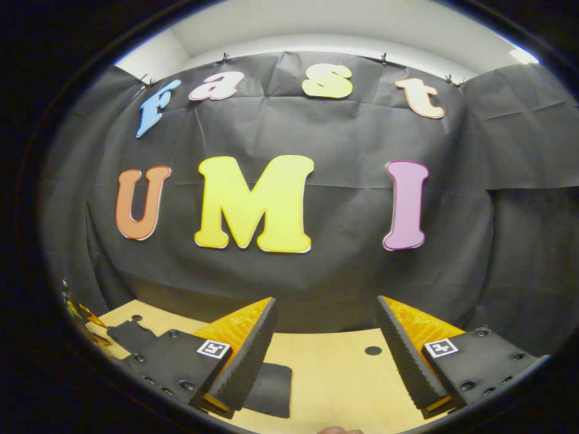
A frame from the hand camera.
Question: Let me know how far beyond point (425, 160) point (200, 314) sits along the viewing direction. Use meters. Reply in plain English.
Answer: Roughly 0.101 m.

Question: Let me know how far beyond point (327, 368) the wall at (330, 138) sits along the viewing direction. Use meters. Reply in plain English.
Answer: Roughly 0.217 m.

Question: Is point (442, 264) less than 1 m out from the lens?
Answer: Yes

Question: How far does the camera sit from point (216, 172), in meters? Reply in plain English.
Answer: Close to 0.605 m.

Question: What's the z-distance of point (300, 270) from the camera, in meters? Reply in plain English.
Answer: 0.584 m.

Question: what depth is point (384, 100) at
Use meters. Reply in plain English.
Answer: Depth: 0.610 m.

